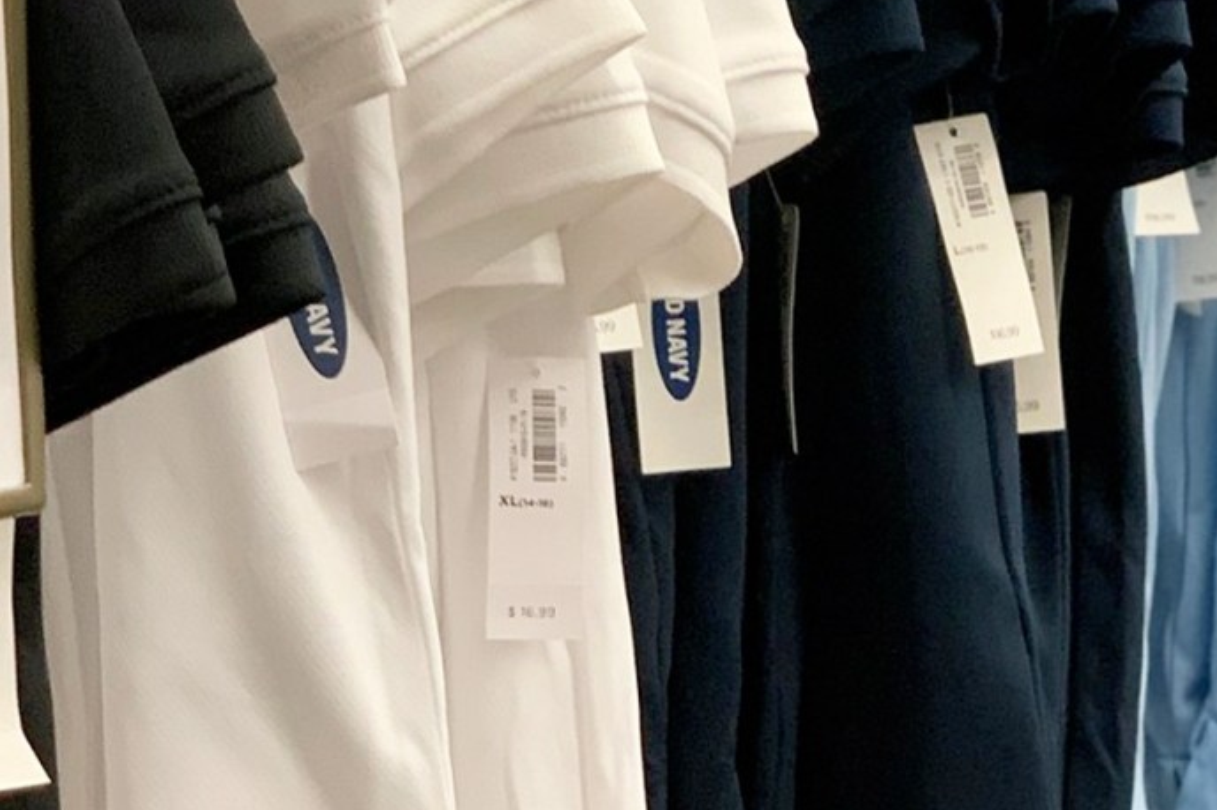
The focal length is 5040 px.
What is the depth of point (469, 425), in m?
1.604
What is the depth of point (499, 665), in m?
1.599
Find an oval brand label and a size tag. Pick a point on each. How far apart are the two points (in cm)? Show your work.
Oval brand label: at (324, 319), depth ≈ 148.8 cm
Size tag: at (538, 496), depth ≈ 159.6 cm
Gap in the image plane ≈ 8.2 cm
Depth gap = 159.6 - 148.8 = 10.8 cm
Straight-line distance = √(gap in the image plane² + depth gap²) = √(8.2² + 10.8²) = 13.6 cm
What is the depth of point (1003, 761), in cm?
182.2
